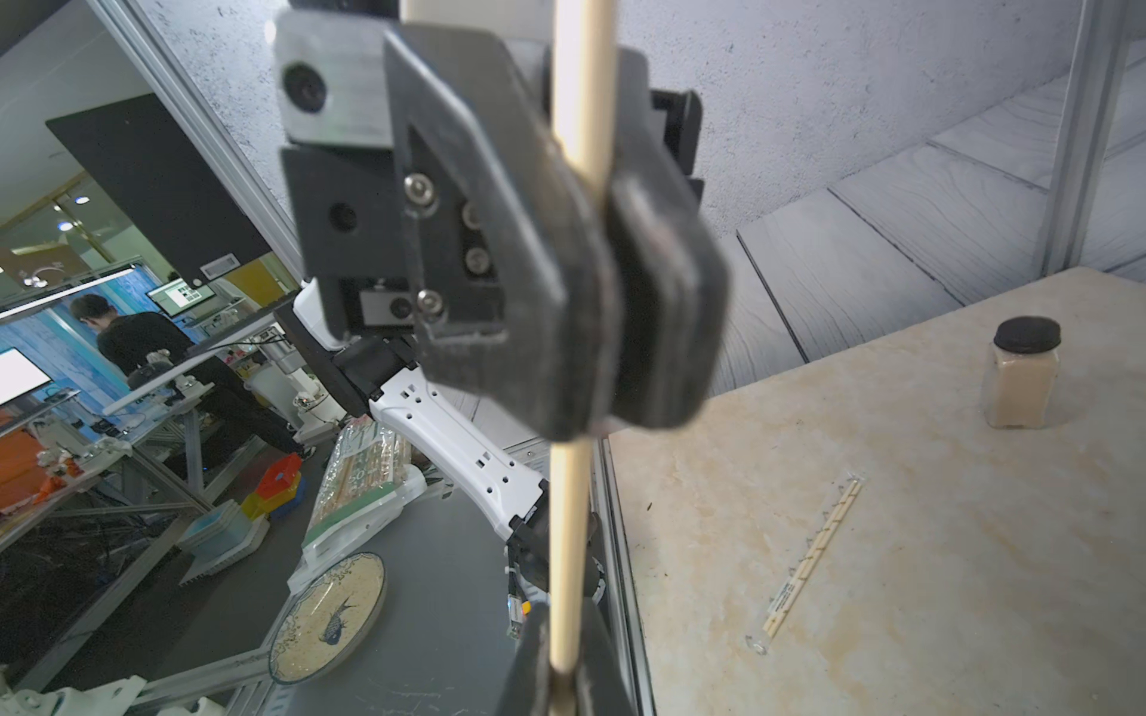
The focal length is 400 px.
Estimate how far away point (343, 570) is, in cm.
61.1
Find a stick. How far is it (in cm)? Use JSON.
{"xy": [560, 682], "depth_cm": 7.2}
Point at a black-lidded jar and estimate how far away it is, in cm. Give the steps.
Location: (1022, 377)
Edge pixels: (1009, 428), (1033, 316)
Apparent size = √((1033 - 1009)² + (428 - 316)²) = 115 px
True size ≈ 10.8 cm
Depth = focal length × true size / apparent size = 400 × 10.8 / 115 = 37.6 cm
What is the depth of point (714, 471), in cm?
52.5
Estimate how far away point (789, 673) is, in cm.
34.1
